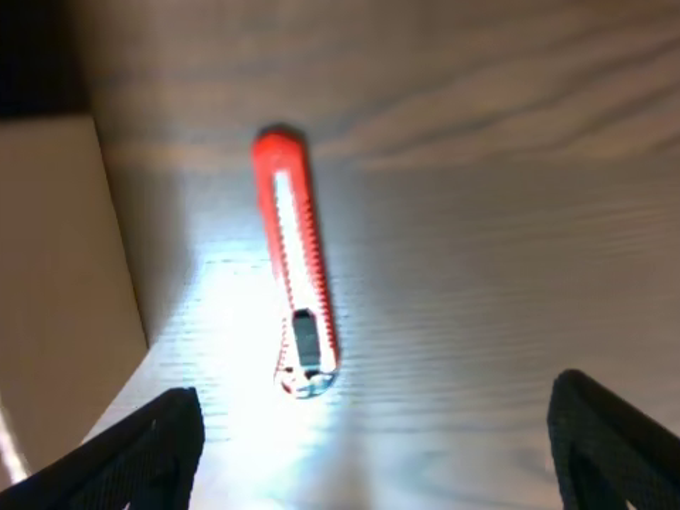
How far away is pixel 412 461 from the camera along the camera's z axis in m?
0.291

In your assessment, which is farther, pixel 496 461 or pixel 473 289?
pixel 496 461

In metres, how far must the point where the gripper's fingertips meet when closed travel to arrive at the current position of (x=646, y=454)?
0.051

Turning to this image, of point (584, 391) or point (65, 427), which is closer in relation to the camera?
point (584, 391)

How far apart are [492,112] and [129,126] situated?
0.174m

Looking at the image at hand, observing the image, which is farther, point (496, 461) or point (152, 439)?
point (496, 461)

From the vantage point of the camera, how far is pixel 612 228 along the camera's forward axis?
0.759 feet

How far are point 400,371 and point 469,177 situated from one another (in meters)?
0.118

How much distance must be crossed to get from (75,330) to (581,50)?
0.841 feet

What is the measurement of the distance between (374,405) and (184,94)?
200mm

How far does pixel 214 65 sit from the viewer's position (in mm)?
214

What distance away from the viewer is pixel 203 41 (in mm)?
210

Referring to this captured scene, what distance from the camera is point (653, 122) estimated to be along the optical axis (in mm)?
212

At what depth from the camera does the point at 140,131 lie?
22.6 cm

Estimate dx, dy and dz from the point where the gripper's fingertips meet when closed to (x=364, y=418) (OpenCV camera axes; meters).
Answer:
(0.011, 0.066, 0.186)

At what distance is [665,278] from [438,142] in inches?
5.74

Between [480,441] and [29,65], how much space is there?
317mm

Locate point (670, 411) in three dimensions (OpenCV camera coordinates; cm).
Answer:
(20.2, 9.6, 26.9)

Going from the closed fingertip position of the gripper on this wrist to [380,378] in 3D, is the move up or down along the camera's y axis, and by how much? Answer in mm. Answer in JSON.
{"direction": "down", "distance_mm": 39}

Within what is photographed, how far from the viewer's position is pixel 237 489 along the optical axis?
0.306m

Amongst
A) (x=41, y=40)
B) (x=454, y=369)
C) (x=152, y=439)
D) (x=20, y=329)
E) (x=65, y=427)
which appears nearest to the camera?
(x=152, y=439)

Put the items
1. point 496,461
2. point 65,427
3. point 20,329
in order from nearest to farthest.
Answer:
point 20,329 → point 65,427 → point 496,461

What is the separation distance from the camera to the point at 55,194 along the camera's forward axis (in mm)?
195

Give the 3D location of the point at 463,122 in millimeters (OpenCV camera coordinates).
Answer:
(59, -63, 217)

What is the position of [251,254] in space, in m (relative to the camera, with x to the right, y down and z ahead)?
(-0.047, 0.000, 0.247)

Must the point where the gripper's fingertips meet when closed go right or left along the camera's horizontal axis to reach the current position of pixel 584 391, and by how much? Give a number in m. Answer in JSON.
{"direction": "right", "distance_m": 0.041}

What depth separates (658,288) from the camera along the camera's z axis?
0.792 ft
